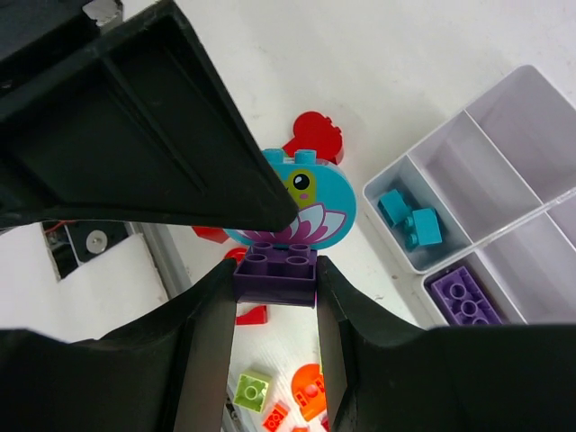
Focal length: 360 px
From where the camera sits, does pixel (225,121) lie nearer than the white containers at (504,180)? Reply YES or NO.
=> YES
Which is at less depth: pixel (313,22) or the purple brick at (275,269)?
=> purple brick at (275,269)
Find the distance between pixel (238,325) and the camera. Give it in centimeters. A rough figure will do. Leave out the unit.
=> 40
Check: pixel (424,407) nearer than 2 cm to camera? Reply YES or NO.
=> NO
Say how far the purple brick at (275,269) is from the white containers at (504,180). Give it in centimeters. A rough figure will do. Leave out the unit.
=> 23
